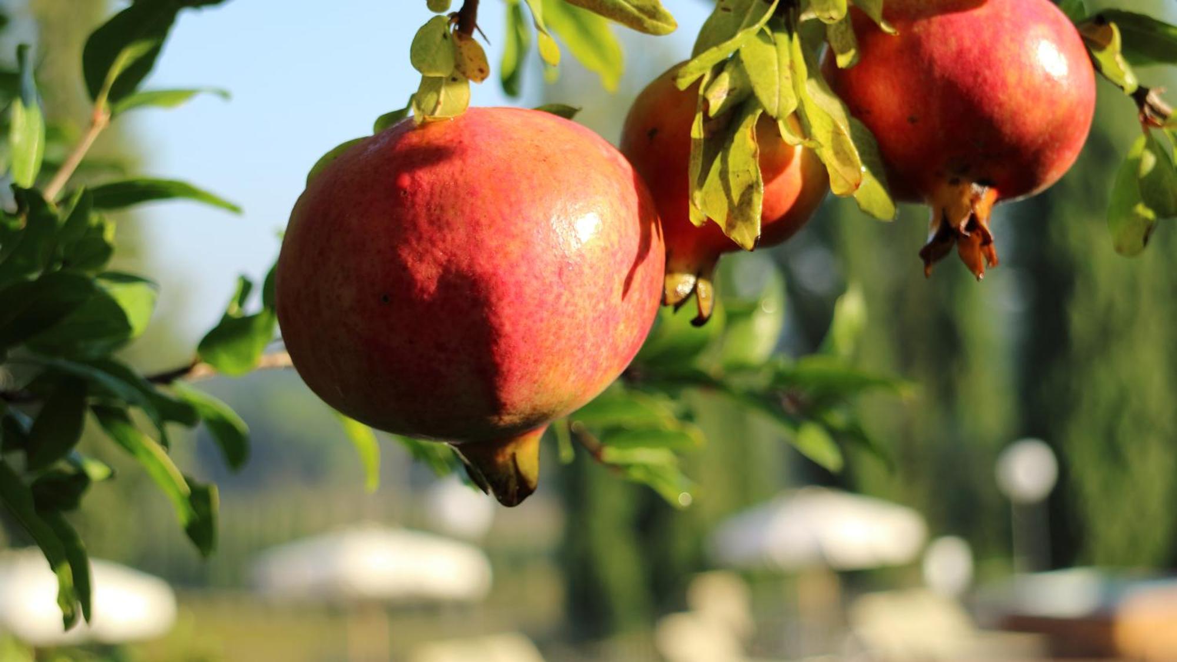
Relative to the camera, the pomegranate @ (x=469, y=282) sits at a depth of 41.6 cm.
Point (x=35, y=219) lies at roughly 57.8 cm from the camera.
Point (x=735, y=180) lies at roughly 44.5 cm from the camera.
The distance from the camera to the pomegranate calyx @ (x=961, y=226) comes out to 48.3 cm.
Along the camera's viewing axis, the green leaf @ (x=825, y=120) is 45.7 cm out.
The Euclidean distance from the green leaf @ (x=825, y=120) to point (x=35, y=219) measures 25.7 cm.
